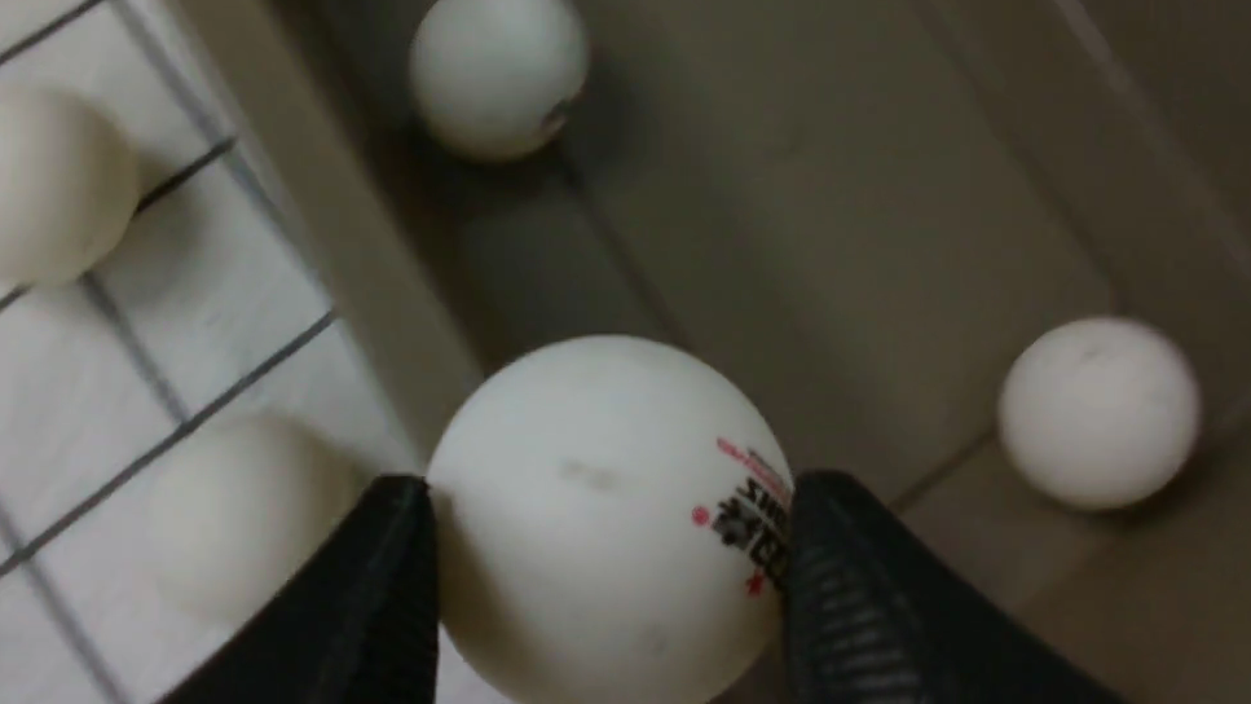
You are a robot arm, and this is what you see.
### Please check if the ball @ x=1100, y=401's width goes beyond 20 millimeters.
yes

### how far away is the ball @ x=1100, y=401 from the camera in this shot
246 millimeters

